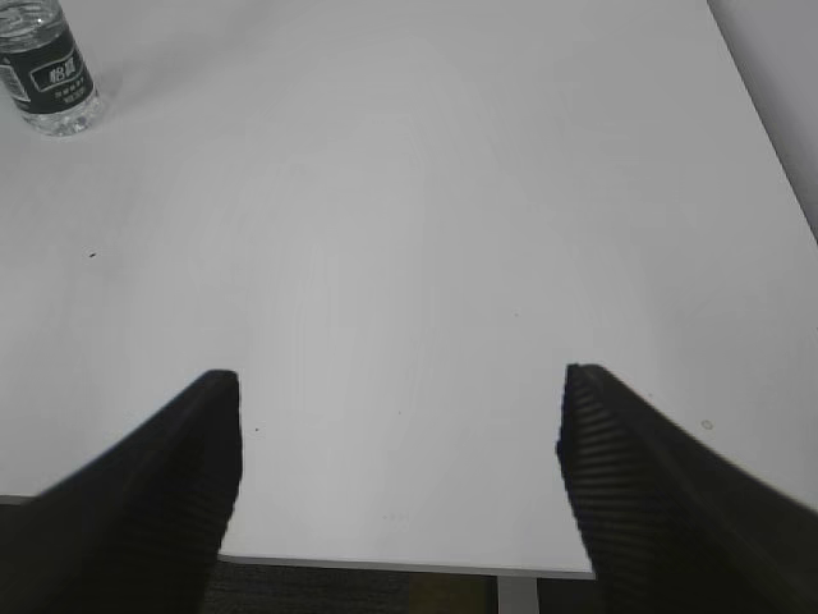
In the gripper's forward direction, the gap from the tips to the bottle seen at column 44, row 70 measures 0.368 m.
Relative to where the gripper currently aims, the bottle seen at column 44, row 70 lies 0.244 m to the left and 0.026 m up.
